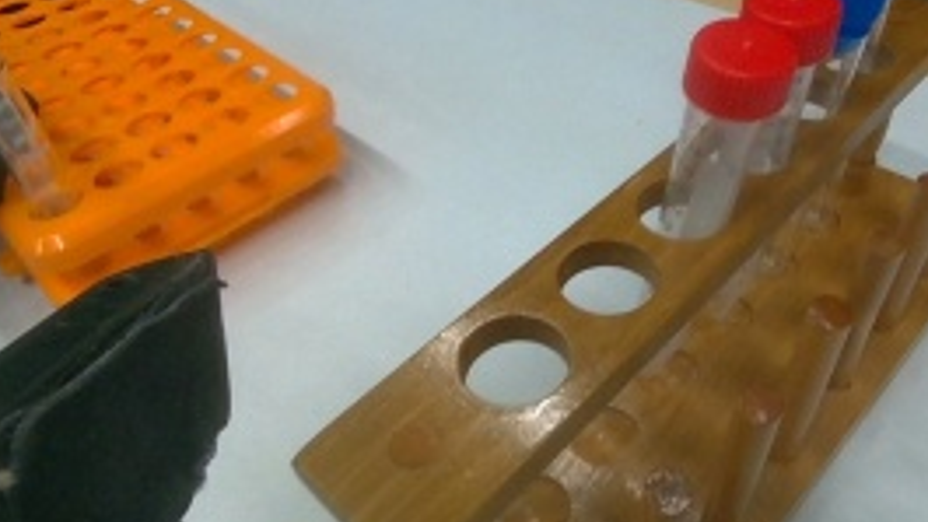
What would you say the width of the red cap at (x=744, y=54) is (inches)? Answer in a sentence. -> It measures about 0.8 inches.
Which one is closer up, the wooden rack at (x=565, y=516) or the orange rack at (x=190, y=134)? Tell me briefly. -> The wooden rack, by the look of it.
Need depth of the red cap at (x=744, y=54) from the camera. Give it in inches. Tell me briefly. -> About 5.7 inches from the camera.
